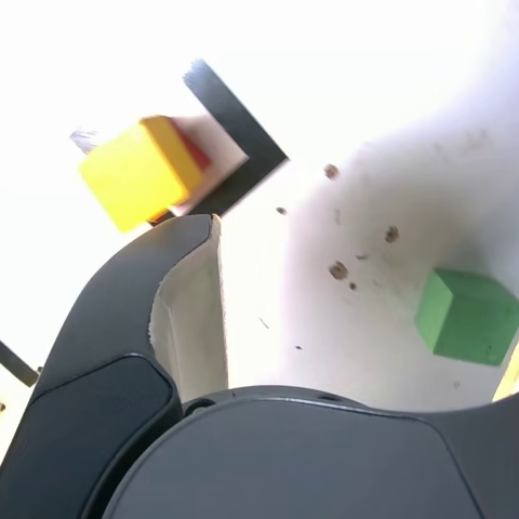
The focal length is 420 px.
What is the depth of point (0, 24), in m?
0.256
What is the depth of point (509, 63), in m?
0.222
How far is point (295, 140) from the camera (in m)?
0.253
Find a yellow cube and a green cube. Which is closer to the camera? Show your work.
Yellow cube: pixel (144, 172), depth: about 19.0 cm
Green cube: pixel (468, 319), depth: about 23.3 cm
Depths: 19.0 < 23.3
Closer: yellow cube
